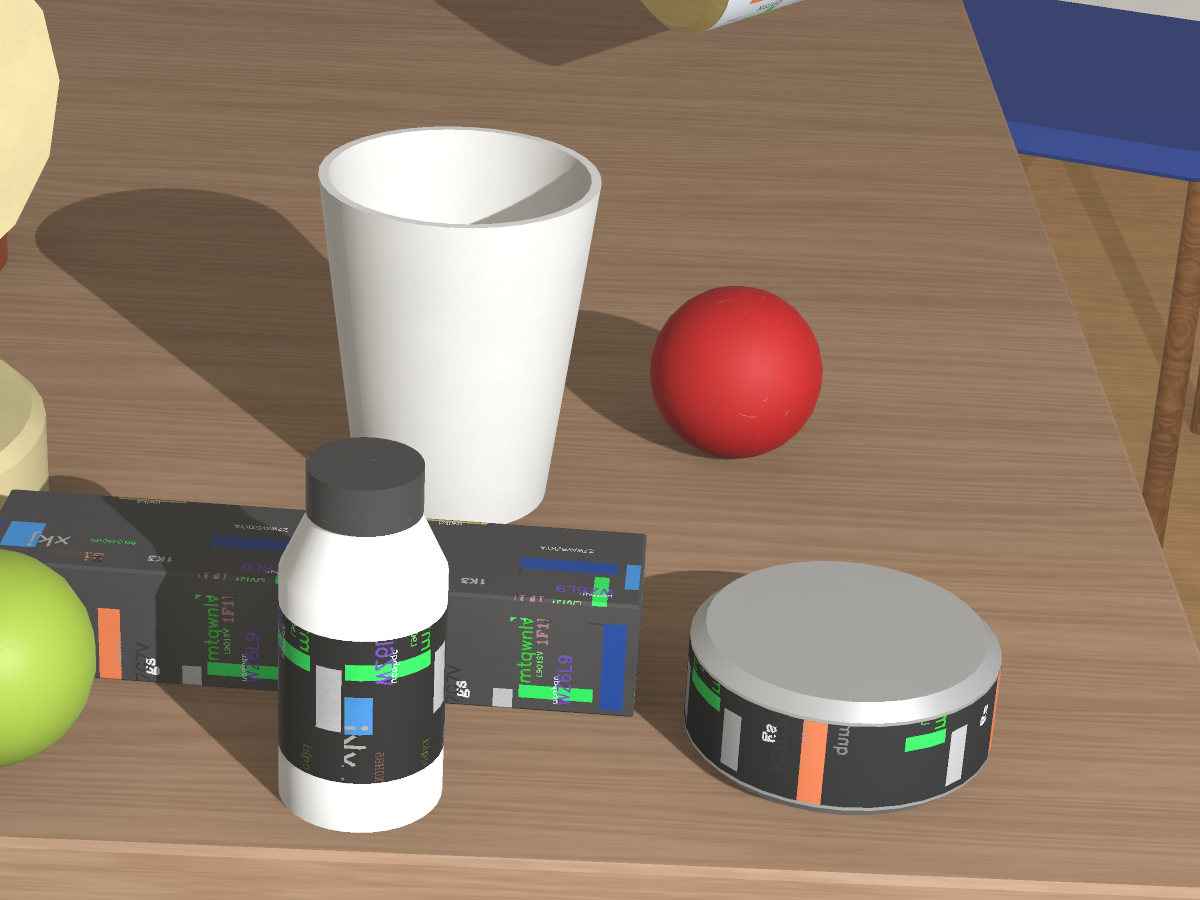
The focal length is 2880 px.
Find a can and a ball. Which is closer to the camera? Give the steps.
Can: pixel (841, 687), depth ~ 75.5 cm
Ball: pixel (736, 372), depth ~ 91.8 cm
Compare the depths: 75.5 < 91.8
Closer to the camera: can
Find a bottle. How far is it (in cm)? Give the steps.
Pixel: (362, 643)
Edge pixels: (358, 832), (366, 437)
Span in the image = sqrt((366 - 358)**2 + (832 - 437)**2) = 395 px
Real span ~ 10.3 cm
Depth = focal length * real span / span in the image = 2880 * 10.3 / 395 = 75.1 cm
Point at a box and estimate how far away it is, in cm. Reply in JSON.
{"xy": [222, 594], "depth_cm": 79.3}
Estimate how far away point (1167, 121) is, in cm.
274.1
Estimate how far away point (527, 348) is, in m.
0.870
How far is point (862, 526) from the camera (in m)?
0.914
